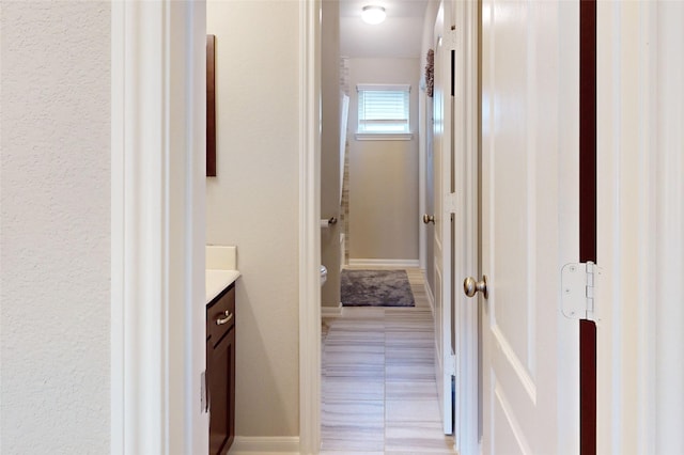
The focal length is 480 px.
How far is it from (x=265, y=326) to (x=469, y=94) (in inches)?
50.7

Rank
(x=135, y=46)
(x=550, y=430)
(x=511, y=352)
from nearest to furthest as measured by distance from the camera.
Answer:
(x=135, y=46) < (x=550, y=430) < (x=511, y=352)

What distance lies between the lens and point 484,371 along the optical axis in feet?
4.14

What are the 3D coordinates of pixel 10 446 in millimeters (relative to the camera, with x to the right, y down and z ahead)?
(-408, 270, 595)

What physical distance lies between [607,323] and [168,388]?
0.56 metres

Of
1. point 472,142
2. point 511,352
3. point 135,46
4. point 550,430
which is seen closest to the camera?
point 135,46

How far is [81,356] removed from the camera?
1.93 ft

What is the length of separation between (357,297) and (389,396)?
226cm

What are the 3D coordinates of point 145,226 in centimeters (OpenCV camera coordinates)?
(-23, 0, 57)

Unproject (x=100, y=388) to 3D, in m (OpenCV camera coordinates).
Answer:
(-0.29, 0.19, 0.58)

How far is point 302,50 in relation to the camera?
6.61ft

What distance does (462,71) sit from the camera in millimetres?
1931

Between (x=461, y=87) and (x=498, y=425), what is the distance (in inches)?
52.0

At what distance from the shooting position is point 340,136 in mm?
4285

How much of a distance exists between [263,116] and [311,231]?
21.1 inches

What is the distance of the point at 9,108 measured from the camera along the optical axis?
0.59m

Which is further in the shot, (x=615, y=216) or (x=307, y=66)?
(x=307, y=66)

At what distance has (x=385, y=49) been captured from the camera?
619 centimetres

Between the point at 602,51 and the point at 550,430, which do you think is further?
the point at 550,430

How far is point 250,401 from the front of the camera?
213 cm

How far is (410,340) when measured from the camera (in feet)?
12.2

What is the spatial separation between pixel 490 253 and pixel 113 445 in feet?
2.98

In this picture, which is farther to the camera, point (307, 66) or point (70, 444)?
point (307, 66)
